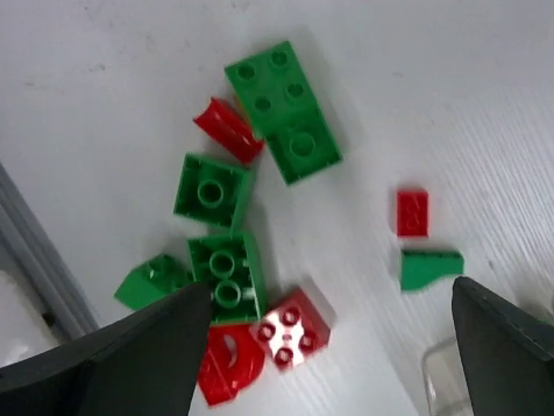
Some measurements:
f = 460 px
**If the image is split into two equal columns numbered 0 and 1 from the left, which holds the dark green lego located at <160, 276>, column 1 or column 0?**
column 0

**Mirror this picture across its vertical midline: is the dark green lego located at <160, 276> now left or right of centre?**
right

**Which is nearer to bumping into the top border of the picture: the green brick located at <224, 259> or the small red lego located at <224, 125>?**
the small red lego

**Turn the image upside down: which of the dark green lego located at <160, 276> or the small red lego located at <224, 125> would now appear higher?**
the dark green lego

